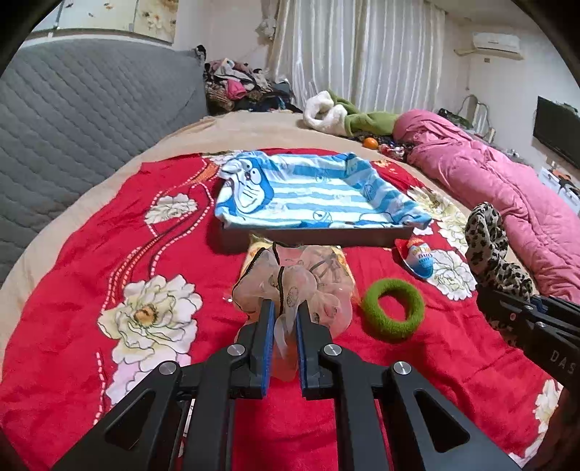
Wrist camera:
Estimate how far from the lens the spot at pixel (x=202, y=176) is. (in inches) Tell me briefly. The spot at pixel (x=202, y=176) appears at a camera distance of 18 in.
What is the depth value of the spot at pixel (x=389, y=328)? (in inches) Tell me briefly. The spot at pixel (x=389, y=328) lies at roughly 8 in from the camera.
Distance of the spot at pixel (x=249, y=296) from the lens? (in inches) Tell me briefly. Measured from the camera, the spot at pixel (x=249, y=296) is 5 in away.
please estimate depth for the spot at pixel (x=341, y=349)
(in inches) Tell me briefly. The camera sees the spot at pixel (x=341, y=349) at a depth of 3 in.
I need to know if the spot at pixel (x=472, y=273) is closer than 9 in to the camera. Yes.
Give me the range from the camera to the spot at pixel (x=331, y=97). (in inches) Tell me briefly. The spot at pixel (x=331, y=97) lies at roughly 40 in from the camera.
